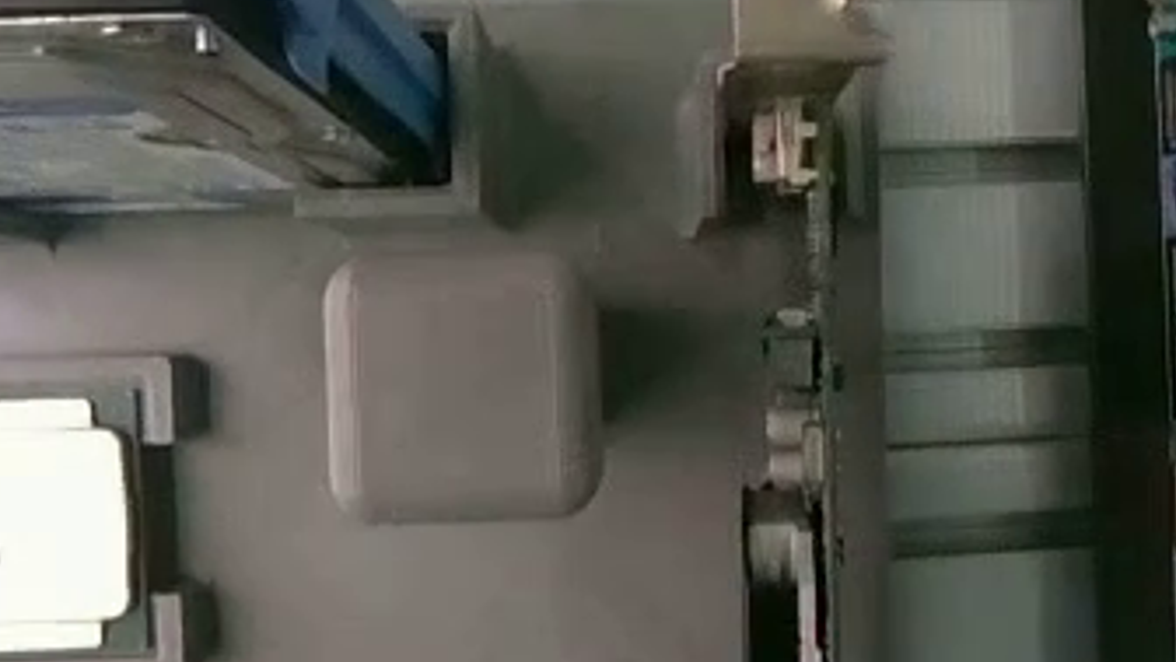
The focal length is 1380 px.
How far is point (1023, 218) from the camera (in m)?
0.297
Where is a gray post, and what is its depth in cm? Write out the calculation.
Pixel: (456, 380)
Opposite edges: (458, 252), (467, 525)
Span in the image = √((467 − 458)² + (525 − 252)²) = 273 px
True span ≈ 3.0 cm
Depth = focal length × true span ÷ span in the image = 1380 × 3.0 ÷ 273 = 15.2 cm
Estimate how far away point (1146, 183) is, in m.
0.279
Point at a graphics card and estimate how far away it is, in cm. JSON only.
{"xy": [792, 646], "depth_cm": 21.4}
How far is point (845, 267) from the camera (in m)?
0.286
